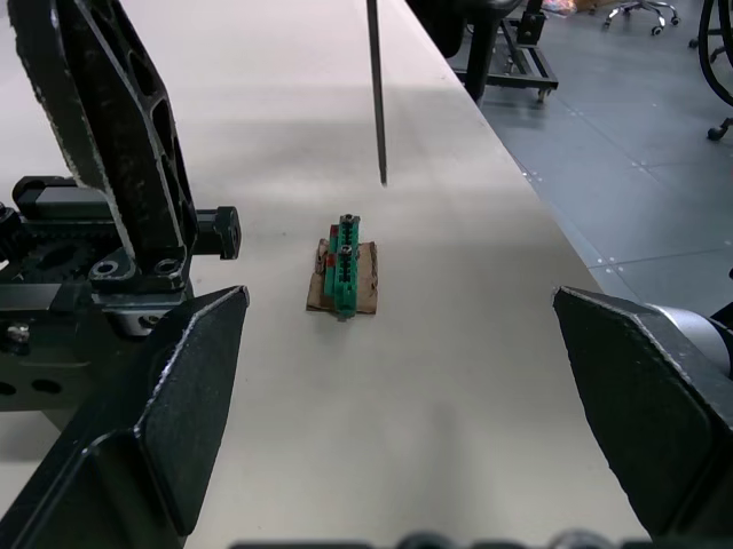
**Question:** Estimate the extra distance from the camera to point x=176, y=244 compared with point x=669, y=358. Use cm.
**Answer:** around 3.4 cm

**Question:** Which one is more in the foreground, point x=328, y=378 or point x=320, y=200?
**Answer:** point x=328, y=378

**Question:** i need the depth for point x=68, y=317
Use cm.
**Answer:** around 9.1 cm

